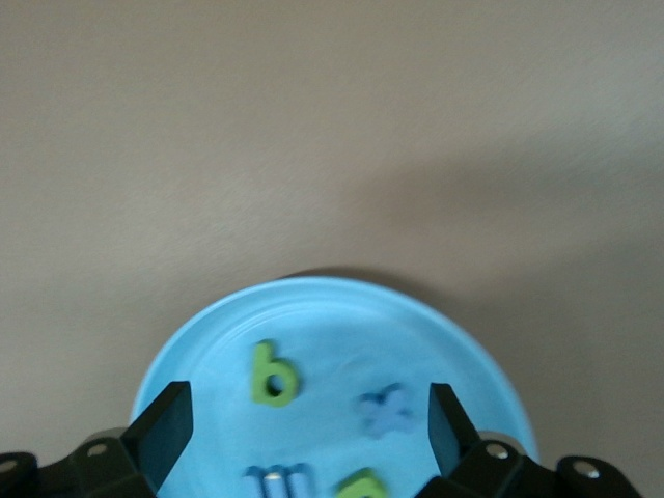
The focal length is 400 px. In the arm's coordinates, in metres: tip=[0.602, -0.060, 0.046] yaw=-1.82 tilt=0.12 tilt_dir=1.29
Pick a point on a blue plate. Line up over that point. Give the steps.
Blue plate: at (332, 322)
Where the gripper would land: (326, 365)
Error right in the picture ≈ 0.004 m
Error up in the picture ≈ 0.024 m
Picture right, in the arm's axes = (cos(yaw), sin(yaw)) = (cos(-1.82), sin(-1.82)) = (-0.247, -0.969)
Picture up, in the arm's axes = (-sin(yaw), cos(yaw)) = (0.969, -0.247)
Move = error right * picture right + error up * picture up = 0.004 * (-0.247, -0.969) + 0.024 * (0.969, -0.247) = (0.022, -0.010) m
Target = tip + move = (0.602, -0.060) + (0.022, -0.010) = (0.624, -0.070) m
Distance to move = sqrt(0.022^2 + (-0.010)^2) = 0.024 m
Lined up before moving (within 0.02 m)? 0.024 >= 0.02, so no
